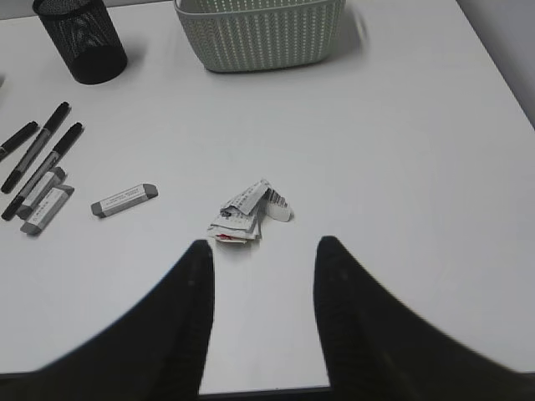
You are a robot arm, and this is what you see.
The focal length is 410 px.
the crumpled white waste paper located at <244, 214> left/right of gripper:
left
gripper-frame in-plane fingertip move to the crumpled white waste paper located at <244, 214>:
14 mm to the left and 97 mm down
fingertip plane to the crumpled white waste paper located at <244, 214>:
213 mm
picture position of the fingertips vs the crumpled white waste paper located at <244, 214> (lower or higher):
lower
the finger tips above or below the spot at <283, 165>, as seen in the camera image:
below
